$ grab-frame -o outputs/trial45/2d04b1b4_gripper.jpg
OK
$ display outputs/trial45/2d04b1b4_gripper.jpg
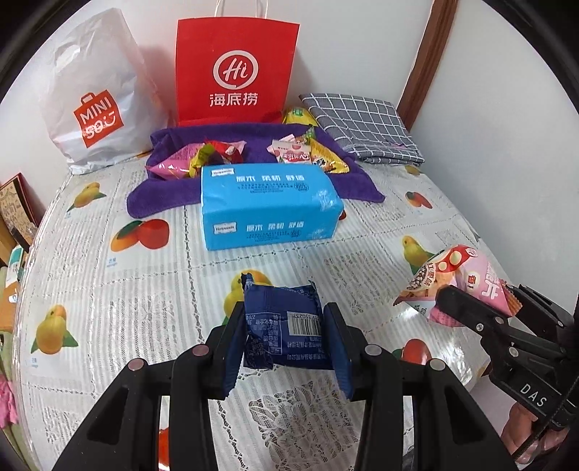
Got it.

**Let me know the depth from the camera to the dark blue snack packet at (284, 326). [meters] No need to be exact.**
0.10 meters

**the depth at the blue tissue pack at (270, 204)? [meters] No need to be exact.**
0.22 meters

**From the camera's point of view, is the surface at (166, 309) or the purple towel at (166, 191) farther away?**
The purple towel at (166, 191)

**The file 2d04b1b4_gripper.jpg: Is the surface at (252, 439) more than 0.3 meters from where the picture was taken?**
No

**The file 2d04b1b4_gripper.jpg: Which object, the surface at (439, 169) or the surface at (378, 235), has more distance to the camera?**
The surface at (439, 169)

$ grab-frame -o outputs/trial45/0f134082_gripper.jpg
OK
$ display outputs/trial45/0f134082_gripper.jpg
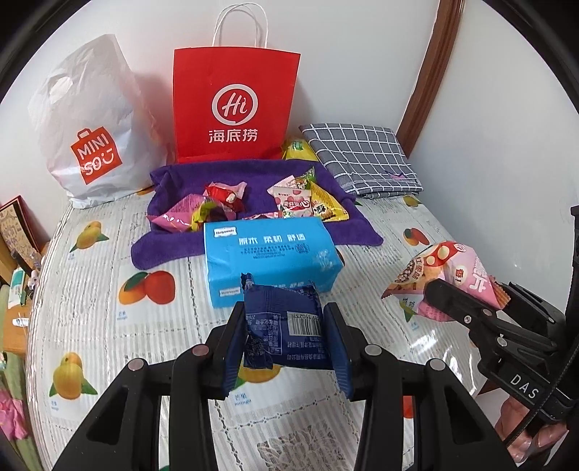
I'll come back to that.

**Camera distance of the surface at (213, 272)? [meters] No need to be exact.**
0.22 meters

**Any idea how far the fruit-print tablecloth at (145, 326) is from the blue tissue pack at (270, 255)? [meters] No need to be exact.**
0.17 meters

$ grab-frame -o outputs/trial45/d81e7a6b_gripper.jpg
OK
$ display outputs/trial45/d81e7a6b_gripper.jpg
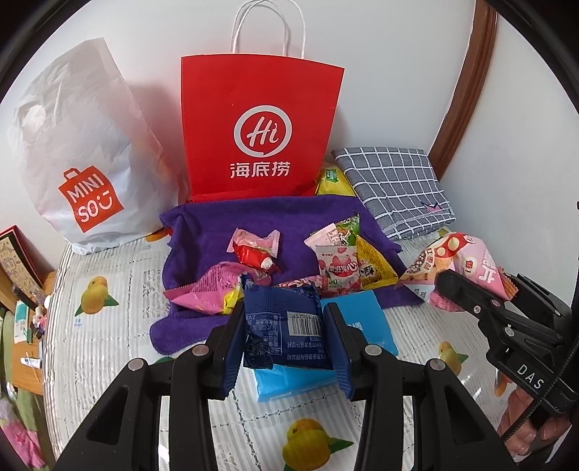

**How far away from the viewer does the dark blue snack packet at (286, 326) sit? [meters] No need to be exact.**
0.10 meters

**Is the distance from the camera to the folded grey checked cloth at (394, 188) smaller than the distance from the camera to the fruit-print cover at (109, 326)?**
No

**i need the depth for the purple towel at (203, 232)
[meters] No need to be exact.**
0.35 meters

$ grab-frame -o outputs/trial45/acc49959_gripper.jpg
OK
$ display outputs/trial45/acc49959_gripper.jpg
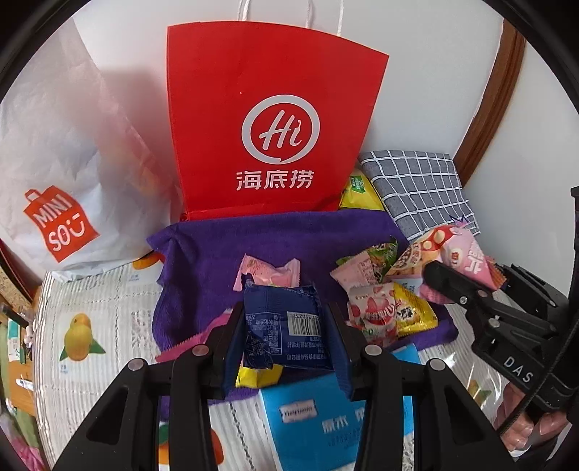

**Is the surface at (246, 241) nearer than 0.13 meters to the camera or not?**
No

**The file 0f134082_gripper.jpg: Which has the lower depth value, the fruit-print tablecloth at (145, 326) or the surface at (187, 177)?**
The fruit-print tablecloth at (145, 326)

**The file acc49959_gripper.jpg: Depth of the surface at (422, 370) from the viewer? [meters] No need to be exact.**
0.07 meters

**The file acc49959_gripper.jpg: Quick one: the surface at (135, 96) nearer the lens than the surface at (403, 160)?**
Yes

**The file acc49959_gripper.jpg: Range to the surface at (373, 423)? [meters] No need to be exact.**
0.04 meters

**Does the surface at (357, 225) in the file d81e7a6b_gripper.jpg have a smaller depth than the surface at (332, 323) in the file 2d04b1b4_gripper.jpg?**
No

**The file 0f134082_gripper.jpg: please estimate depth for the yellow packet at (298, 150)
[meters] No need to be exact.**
0.48 meters

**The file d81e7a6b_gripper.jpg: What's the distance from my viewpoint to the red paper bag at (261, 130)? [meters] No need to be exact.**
0.28 meters

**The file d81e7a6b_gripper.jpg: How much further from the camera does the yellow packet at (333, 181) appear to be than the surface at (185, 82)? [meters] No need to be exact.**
0.23 meters

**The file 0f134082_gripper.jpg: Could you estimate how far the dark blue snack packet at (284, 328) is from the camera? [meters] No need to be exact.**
0.10 meters

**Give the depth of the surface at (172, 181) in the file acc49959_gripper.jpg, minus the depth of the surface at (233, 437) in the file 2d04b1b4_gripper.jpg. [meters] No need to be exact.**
0.15 meters

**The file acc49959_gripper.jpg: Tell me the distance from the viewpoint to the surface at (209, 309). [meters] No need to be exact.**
0.24 meters

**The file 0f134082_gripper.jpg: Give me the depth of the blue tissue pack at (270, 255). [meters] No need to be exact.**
0.24 meters

